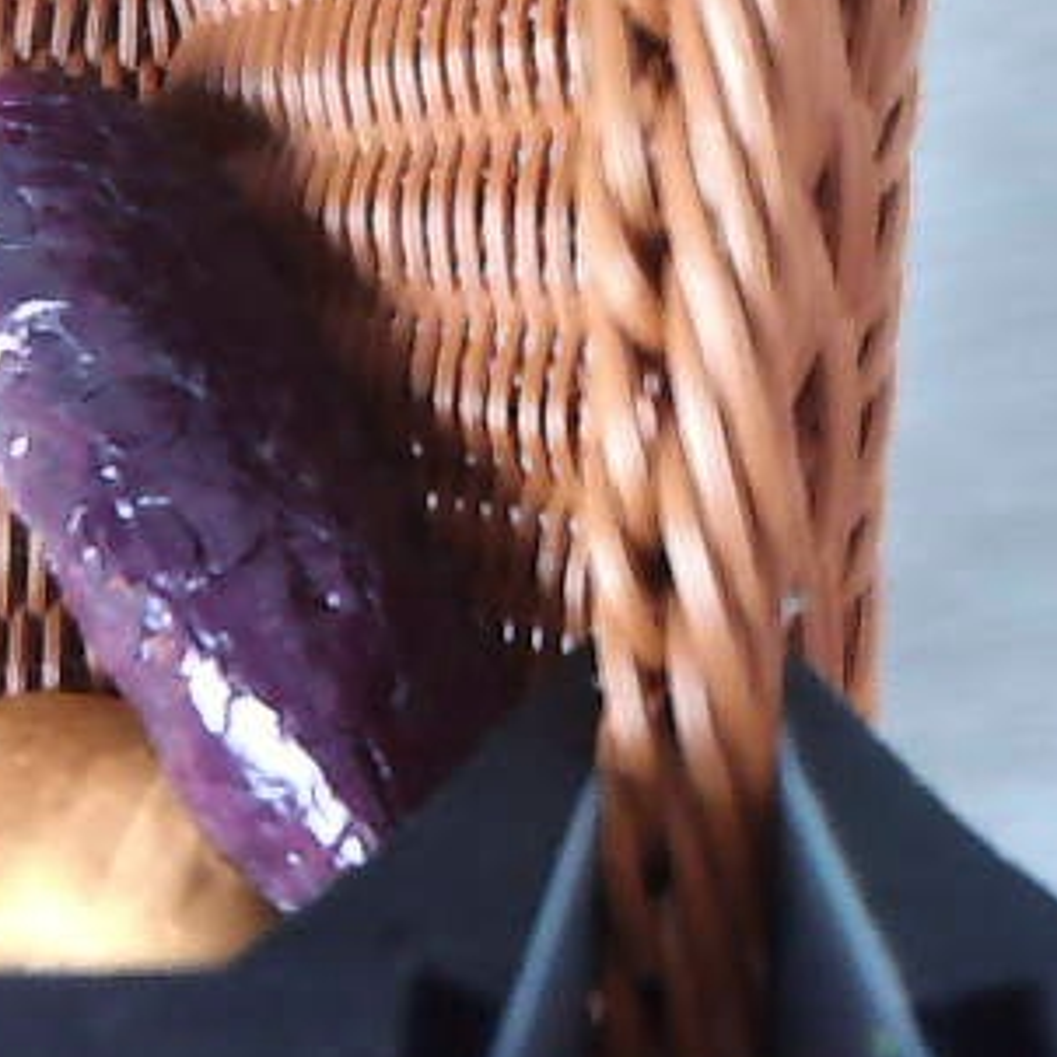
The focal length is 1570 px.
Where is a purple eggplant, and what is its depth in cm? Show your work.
Position in the image: (110, 320)
Edges: (46, 547), (338, 381)
Apparent span = √((338 - 46)² + (547 - 381)²) = 336 px
Physical span ≈ 3.8 cm
Depth = focal length × physical span / apparent span = 1570 × 3.8 / 336 = 17.8 cm
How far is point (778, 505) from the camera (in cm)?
10.7
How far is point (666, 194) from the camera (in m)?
0.11
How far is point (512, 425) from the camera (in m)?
0.19
